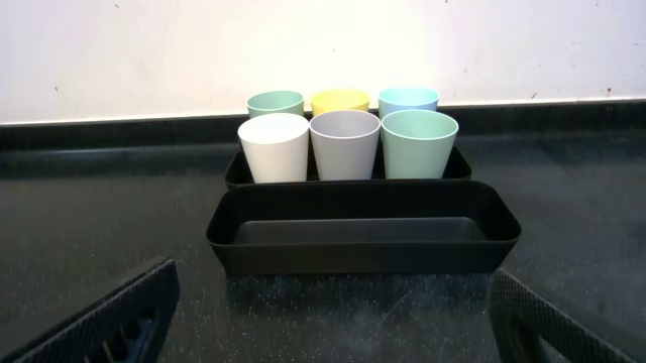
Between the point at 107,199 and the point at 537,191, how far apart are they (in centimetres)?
51.6

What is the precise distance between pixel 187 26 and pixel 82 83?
0.193 metres

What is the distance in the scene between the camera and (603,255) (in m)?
0.286

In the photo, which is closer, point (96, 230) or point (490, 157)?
point (96, 230)

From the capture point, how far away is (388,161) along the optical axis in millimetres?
343

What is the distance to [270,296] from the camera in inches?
10.73

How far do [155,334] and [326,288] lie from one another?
0.202 m

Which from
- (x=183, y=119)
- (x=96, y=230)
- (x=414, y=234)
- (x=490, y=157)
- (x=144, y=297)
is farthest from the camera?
(x=183, y=119)

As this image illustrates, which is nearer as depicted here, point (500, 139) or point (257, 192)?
point (257, 192)

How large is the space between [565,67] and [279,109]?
388 millimetres

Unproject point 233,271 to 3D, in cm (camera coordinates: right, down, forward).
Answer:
(-7.3, 7.9, 28.9)

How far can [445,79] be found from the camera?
1.471ft

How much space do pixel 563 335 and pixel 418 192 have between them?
0.849 feet

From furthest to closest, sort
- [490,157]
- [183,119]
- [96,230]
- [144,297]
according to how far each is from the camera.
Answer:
1. [183,119]
2. [490,157]
3. [96,230]
4. [144,297]

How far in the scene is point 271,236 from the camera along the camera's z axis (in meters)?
0.336

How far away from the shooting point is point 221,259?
11.03 inches

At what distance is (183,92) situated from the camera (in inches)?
18.94

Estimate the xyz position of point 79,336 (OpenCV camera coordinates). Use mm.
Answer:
(-45, 29, 61)

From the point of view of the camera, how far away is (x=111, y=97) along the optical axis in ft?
1.612

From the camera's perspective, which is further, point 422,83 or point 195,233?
point 422,83

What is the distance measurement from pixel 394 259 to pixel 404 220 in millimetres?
77

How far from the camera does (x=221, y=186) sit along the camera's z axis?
419 mm

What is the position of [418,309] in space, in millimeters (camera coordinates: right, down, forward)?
(80, 99, 254)
